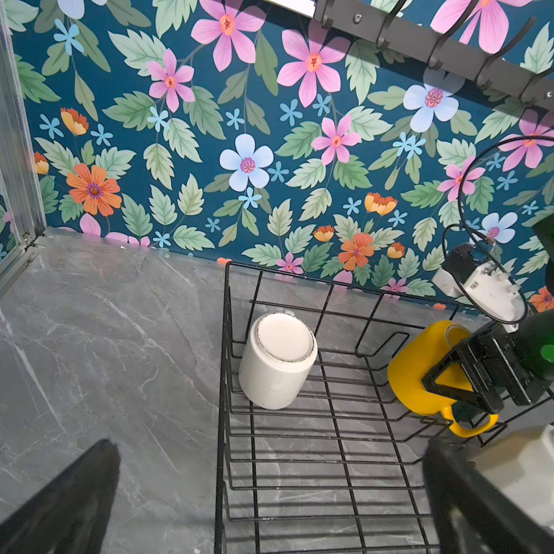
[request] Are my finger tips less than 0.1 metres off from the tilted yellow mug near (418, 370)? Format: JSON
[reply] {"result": false}
